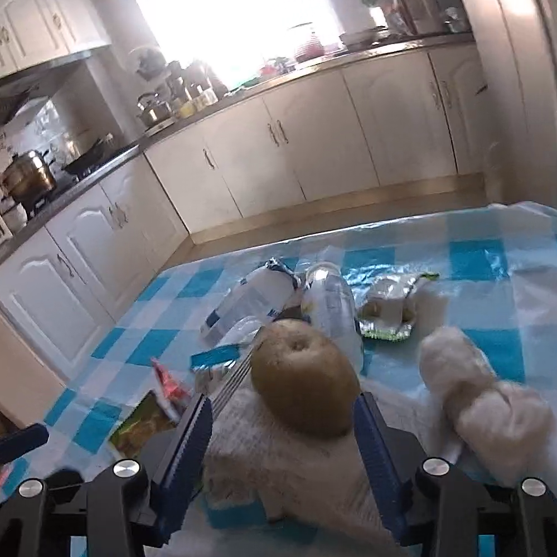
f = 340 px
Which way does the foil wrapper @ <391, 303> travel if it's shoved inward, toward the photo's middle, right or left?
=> left
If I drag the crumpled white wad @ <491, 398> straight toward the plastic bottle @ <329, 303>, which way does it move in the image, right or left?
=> left
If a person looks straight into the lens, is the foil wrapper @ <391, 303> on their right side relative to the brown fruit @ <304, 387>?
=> no
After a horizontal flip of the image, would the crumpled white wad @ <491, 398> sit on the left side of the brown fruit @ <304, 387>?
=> yes
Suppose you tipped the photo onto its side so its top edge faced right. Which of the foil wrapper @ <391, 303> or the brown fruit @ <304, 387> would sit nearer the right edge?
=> the foil wrapper
